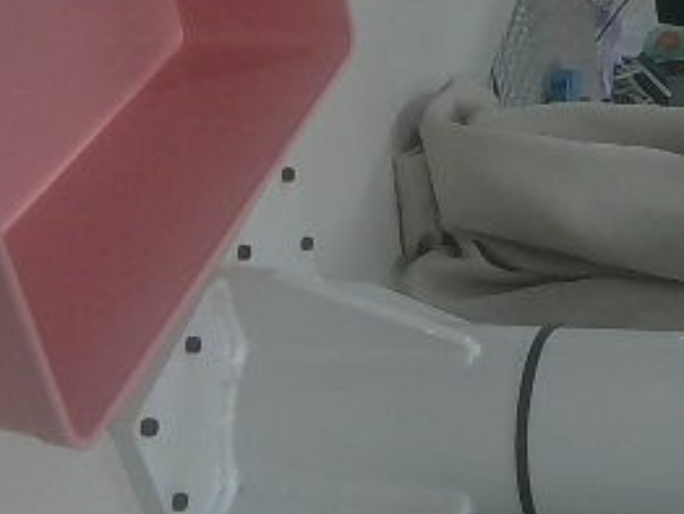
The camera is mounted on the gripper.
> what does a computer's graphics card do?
it handles drawing the images that get shown on the screen.
> how far between the point at pixel (x=14, y=14) and point (x=463, y=194)
[m] Tell me briefly.
Around 0.566 m, point to point.
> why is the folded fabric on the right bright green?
it isn't green, the fabric is a beige-grey colour.
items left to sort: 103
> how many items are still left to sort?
103 items
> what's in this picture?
a pink, angular, open container sits at the left in front of pale parts with dark dots, with a bundle of beige fabric and some clutter off to the right.
> In terms of depth, which comes first from the camera: point (x=139, y=465) or point (x=463, y=194)? Answer in a sentence.
Point (x=139, y=465) is closer to the camera.
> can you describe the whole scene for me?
a pink container with slanted sides fills the upper left, partly covering some whitish parts marked with dark dots. a smooth pale grey piece with a dark curved band runs along the bottom right. above it there's folded beige fabric, and a jumble of small items shows in the top right corner.
> Find the distance between the point at pixel (x=14, y=14) and the camera. [m] Tell me briefly.
Somewhere near 0.557 m.
> Is point (x=413, y=309) more than 0.31 m from where the picture was taken? Yes or no?
yes
